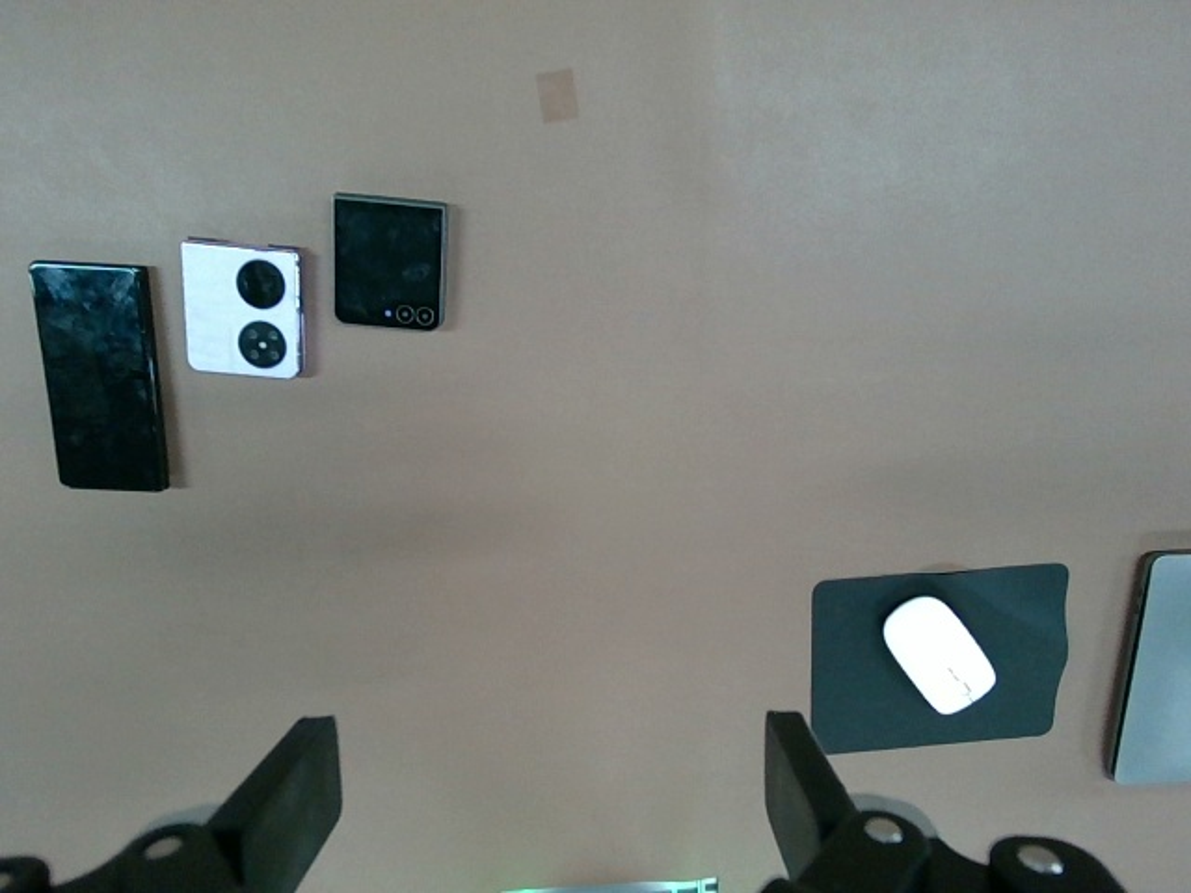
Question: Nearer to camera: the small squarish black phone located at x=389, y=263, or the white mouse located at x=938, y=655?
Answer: the small squarish black phone

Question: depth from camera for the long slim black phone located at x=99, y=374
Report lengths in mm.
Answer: 491 millimeters

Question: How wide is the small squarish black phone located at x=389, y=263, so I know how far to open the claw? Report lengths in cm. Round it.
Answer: 7 centimeters

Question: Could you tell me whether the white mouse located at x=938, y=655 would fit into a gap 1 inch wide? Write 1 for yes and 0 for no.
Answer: 0

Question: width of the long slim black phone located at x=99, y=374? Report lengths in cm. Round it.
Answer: 8 centimeters

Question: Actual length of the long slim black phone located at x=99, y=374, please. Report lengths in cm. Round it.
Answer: 16 centimeters

